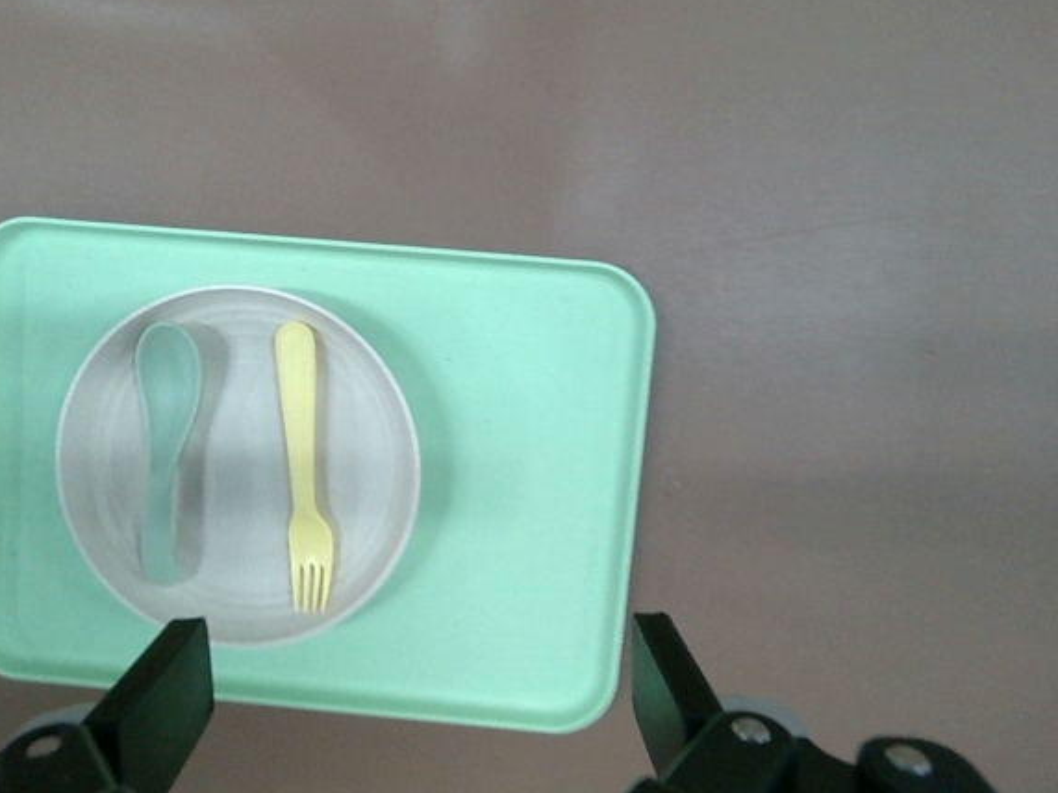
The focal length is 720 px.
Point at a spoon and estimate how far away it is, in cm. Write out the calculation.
Position in the image: (165, 352)
Edge pixels: (168, 323), (168, 582)
Size in pixels = 582 - 323 = 259 px
True size ≈ 14.7 cm
Depth = focal length × true size / size in pixels = 720 × 14.7 / 259 = 40.9 cm
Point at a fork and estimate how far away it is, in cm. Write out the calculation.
Position in the image: (310, 538)
Edge pixels: (295, 321), (315, 613)
Size in pixels = √((315 - 295)² + (613 - 321)²) = 293 px
True size ≈ 16.5 cm
Depth = focal length × true size / size in pixels = 720 × 16.5 / 293 = 40.5 cm
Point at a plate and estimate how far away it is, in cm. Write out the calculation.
Position in the image: (232, 482)
Edge pixels: (58, 465), (419, 465)
Size in pixels = 419 - 58 = 361 px
True size ≈ 19.8 cm
Depth = focal length × true size / size in pixels = 720 × 19.8 / 361 = 39.5 cm
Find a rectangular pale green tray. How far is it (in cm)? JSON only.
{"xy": [516, 354], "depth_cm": 39.8}
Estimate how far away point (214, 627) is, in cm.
40.5
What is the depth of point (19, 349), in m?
0.406
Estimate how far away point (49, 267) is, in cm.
40.3
